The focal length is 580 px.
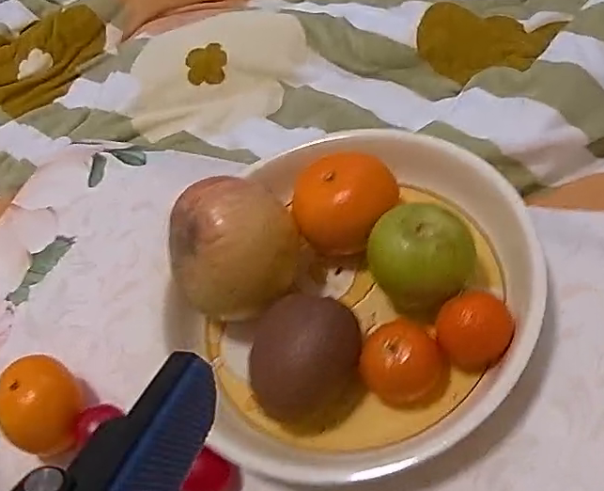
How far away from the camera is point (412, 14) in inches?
26.85

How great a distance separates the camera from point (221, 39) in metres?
0.77

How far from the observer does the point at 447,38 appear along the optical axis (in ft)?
2.11

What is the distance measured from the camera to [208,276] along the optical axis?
0.883ft

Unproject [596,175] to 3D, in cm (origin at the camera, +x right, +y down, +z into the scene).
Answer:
(27.9, -6.6, 49.7)

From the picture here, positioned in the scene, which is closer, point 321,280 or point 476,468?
point 476,468

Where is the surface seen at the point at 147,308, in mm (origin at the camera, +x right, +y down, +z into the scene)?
(-97, 39, 349)

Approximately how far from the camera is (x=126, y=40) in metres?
0.92

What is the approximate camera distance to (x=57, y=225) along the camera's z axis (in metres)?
0.42

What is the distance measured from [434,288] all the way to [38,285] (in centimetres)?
29.1

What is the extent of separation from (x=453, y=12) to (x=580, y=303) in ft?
1.64

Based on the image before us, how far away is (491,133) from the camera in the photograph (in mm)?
511

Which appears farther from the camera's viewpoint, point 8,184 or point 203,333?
point 8,184

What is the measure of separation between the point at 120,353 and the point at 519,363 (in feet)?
0.76

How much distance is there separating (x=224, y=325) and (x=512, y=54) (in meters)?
0.48

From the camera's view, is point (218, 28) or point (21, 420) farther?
point (218, 28)

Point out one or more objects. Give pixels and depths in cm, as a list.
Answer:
- green fruit [423, 257]: 25.3 cm
- striped floral quilt [425, 32]: 65.5 cm
- apple [234, 246]: 26.4 cm
- kiwi [305, 356]: 24.8 cm
- orange [347, 200]: 29.0 cm
- cream bowl [519, 363]: 22.6 cm

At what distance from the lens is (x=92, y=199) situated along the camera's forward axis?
16.85 inches
